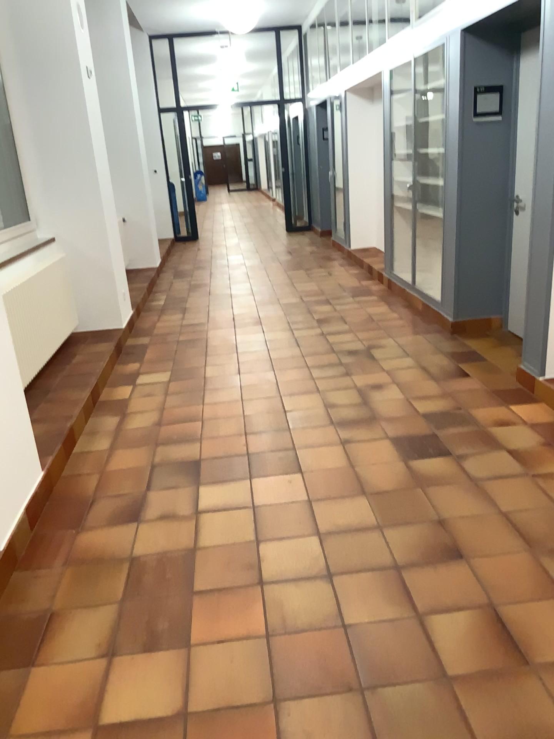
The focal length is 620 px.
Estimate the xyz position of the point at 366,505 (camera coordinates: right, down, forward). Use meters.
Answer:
(0.39, 0.62, 2.64)

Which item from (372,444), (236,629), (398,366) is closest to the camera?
(236,629)

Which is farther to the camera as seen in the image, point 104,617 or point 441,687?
point 104,617

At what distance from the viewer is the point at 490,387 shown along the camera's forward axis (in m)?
3.80

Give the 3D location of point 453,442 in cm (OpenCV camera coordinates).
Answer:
(90, 41, 314)

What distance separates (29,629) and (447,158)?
4.12 metres

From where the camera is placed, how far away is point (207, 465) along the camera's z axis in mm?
3105

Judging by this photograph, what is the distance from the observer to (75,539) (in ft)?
8.38

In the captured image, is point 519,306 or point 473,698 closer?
point 473,698

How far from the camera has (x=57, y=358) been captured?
4.47 m

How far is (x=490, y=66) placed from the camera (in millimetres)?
4328

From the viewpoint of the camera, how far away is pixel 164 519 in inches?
104

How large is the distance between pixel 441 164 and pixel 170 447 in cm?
312

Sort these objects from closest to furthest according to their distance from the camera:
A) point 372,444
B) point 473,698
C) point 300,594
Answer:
point 473,698 → point 300,594 → point 372,444

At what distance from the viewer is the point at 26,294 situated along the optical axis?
3885mm

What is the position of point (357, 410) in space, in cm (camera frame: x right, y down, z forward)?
(48, 29, 362)

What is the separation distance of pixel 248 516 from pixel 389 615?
803 mm

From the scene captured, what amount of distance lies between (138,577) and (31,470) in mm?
755

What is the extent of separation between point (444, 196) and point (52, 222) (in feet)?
10.0

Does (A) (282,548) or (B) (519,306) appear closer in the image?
(A) (282,548)

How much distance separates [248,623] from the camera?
203 cm

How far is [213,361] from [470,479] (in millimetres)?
2383

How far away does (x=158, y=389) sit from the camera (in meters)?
4.18
